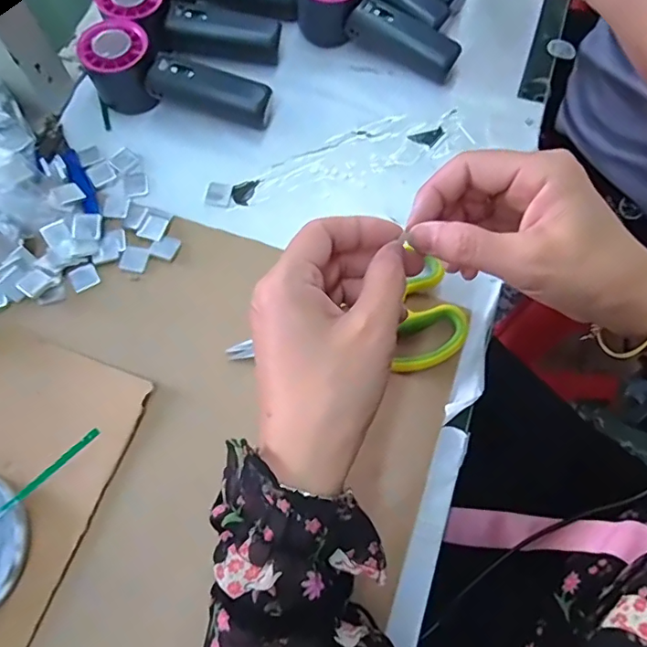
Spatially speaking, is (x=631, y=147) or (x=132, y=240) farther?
(x=631, y=147)

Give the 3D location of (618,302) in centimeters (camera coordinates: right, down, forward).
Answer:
(15.0, -1.0, 26.1)

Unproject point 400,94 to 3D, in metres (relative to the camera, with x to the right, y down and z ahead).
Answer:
(0.071, -0.210, 0.470)

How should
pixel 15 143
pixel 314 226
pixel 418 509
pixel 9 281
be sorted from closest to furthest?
1. pixel 314 226
2. pixel 418 509
3. pixel 9 281
4. pixel 15 143

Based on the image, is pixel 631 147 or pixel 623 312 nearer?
pixel 623 312

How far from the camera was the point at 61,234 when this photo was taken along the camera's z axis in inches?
16.05

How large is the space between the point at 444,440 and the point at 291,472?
0.567ft

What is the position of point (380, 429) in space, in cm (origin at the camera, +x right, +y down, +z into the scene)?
(4.0, 7.4, 36.1)

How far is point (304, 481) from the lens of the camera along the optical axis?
217 mm

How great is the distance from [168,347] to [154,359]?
13 mm

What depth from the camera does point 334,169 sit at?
44.1 cm

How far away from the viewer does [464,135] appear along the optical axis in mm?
455

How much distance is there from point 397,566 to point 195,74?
16.16 inches

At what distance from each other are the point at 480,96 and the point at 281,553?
1.419ft

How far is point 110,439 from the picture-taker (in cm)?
35.0

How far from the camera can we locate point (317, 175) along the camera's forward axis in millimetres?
439

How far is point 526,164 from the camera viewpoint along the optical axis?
263mm

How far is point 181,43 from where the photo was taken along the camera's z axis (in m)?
0.46

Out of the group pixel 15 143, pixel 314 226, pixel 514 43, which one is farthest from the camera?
pixel 514 43

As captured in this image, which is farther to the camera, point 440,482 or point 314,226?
point 440,482

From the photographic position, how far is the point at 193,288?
15.34 inches

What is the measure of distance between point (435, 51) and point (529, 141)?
11.6 cm
